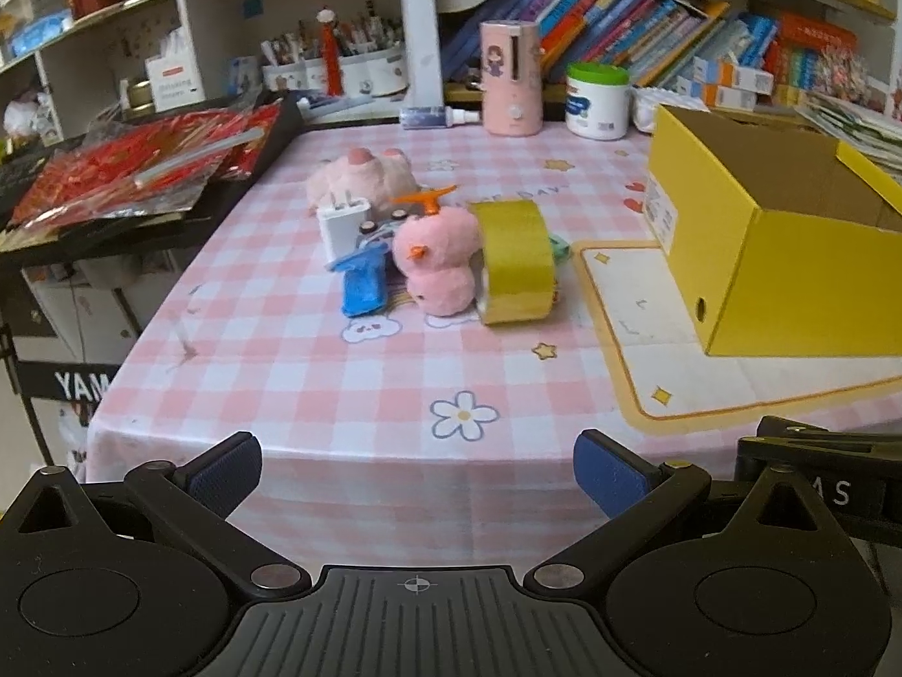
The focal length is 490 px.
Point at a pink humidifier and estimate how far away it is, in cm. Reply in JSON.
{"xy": [512, 79], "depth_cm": 59.5}
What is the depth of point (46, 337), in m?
1.559
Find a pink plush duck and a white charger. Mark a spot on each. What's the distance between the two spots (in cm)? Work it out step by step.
Pink plush duck: at (437, 261), depth ≈ 33.0 cm
White charger: at (343, 225), depth ≈ 39.7 cm
Gap in the image plane ≈ 8.5 cm
Depth gap = 39.7 - 33.0 = 6.7 cm
Total distance = sqrt(gap in the image plane^2 + depth gap^2) = sqrt(8.5^2 + 6.7^2) = 10.8 cm
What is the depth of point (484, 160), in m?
0.588
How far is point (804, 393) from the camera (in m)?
0.265
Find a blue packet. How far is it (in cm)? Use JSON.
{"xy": [363, 287], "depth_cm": 35.6}
